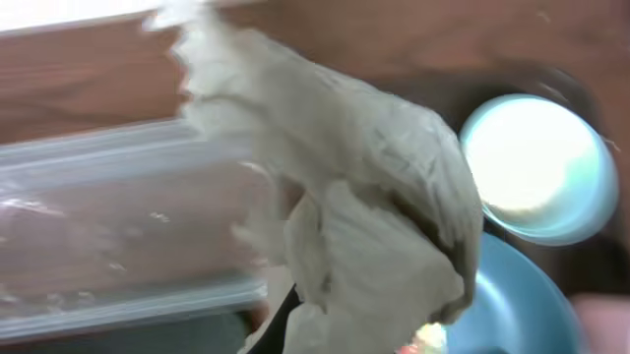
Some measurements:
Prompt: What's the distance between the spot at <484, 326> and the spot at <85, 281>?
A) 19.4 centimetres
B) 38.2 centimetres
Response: B) 38.2 centimetres

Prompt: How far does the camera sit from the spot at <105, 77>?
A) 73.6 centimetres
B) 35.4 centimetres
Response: B) 35.4 centimetres

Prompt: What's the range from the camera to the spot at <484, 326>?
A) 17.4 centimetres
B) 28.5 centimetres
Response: B) 28.5 centimetres

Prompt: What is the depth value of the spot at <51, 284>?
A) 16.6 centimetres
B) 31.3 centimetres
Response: B) 31.3 centimetres

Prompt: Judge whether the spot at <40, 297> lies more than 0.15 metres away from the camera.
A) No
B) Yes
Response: B) Yes

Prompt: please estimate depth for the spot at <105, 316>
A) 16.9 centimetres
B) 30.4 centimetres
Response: B) 30.4 centimetres

